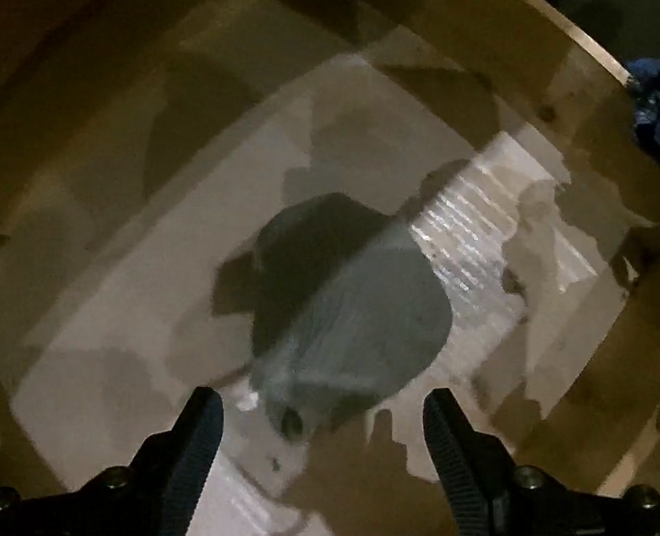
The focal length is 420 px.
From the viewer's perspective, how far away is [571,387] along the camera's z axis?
0.562 feet

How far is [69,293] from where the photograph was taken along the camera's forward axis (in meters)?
0.19

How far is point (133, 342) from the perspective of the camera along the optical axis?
18.3cm

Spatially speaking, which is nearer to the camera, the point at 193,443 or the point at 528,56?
the point at 193,443

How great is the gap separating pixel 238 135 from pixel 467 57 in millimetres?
130

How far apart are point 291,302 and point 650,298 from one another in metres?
0.18

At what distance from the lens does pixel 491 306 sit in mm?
182

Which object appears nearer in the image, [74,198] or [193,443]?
[193,443]

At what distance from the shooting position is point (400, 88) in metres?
0.20

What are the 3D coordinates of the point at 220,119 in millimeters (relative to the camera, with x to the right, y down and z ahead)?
(-56, -77, 202)

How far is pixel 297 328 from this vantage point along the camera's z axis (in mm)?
182

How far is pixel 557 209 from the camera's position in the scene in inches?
7.44

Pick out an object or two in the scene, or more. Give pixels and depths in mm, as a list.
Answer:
- open wooden drawer (594, 47): 141 mm
- pale grey ribbed garment (349, 309): 183 mm

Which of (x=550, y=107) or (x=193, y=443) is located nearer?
(x=193, y=443)

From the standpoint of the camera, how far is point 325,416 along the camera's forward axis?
175 millimetres

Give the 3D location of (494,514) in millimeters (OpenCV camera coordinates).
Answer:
(32, 46, 65)

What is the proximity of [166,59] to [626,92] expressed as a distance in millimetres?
241

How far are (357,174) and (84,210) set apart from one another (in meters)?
0.14
